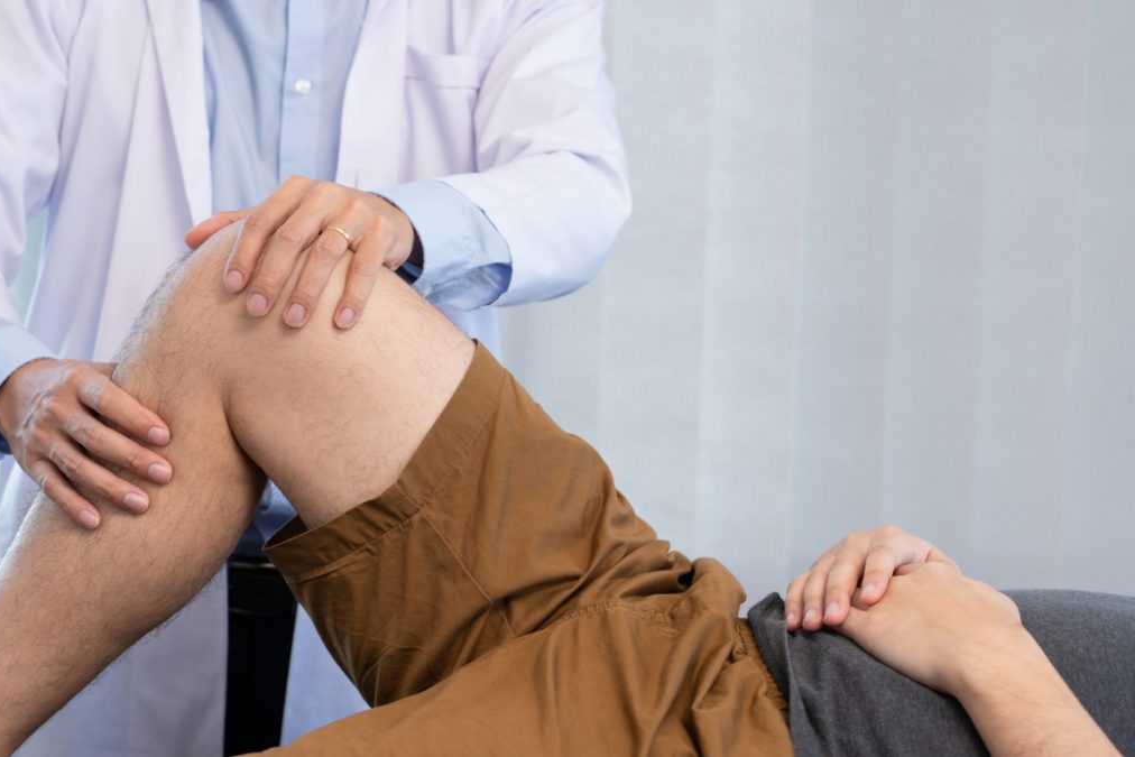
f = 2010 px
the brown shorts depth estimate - 1.38 m.
